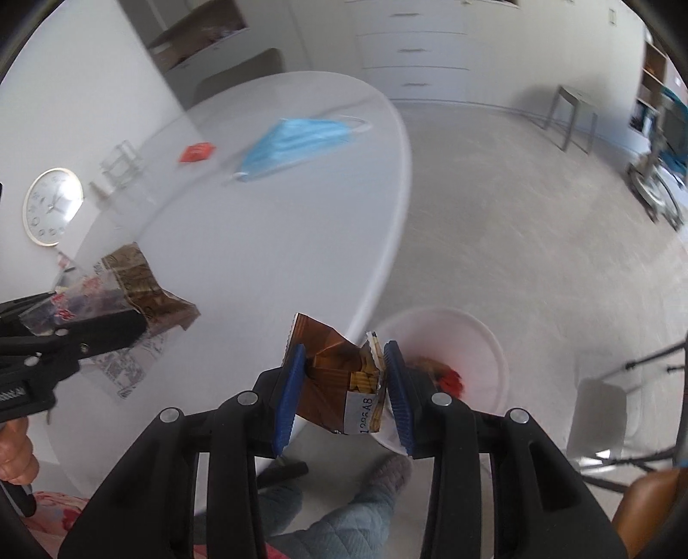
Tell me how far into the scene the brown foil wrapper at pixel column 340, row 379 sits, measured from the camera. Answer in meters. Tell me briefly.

About 0.108 meters from the camera.

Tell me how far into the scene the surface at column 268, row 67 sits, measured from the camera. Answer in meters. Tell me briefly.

About 0.670 meters from the camera.

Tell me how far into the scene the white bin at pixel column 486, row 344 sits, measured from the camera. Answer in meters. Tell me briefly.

About 0.397 meters from the camera.

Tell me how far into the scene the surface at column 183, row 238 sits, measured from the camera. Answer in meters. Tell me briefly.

About 0.332 meters from the camera.

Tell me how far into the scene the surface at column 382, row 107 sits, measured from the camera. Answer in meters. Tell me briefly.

About 0.376 meters from the camera.

